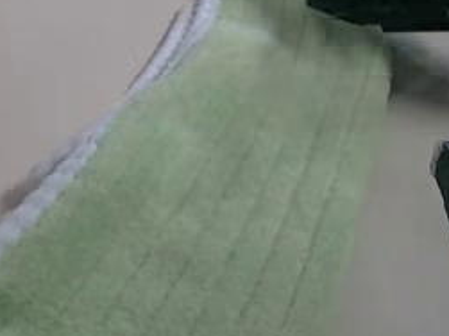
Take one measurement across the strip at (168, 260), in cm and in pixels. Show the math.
True span: about 11.0 cm
Opposite edges: (8, 214), (329, 308)
Apparent span = sqrt((329 - 8)^2 + (308 - 214)^2) = 334 px
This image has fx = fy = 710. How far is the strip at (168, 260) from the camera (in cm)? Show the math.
Distance from the camera = focal length * true span / apparent span = 710 * 11.0 / 334 = 23.4 cm
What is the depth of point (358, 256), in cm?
25.2
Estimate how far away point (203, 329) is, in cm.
21.6
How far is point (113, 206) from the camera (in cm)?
25.0
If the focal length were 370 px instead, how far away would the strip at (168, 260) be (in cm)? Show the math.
Distance from the camera = focal length * true span / apparent span = 370 * 11.0 / 334 = 12.2 cm
